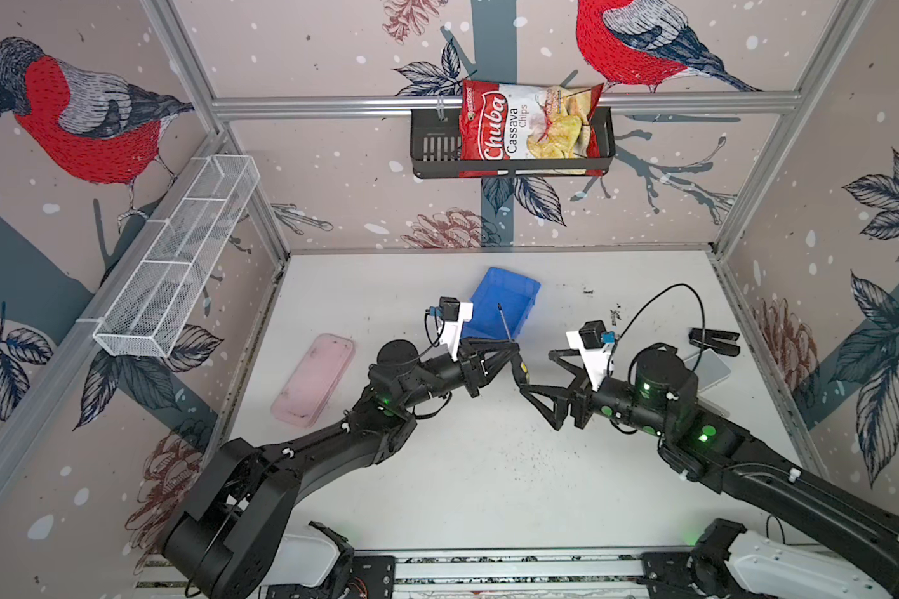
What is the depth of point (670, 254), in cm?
122.1
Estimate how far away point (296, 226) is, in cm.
121.5
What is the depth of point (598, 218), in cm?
121.3
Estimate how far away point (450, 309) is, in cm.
68.0
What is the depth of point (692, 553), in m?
0.680
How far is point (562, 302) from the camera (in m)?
1.119
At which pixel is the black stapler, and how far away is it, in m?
(719, 341), 1.021 m
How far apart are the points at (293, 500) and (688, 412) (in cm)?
46.8
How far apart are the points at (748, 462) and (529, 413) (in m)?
0.466
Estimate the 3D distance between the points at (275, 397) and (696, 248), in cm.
111.4
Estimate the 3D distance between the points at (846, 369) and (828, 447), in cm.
17.2
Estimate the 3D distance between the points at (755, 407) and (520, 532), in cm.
54.8
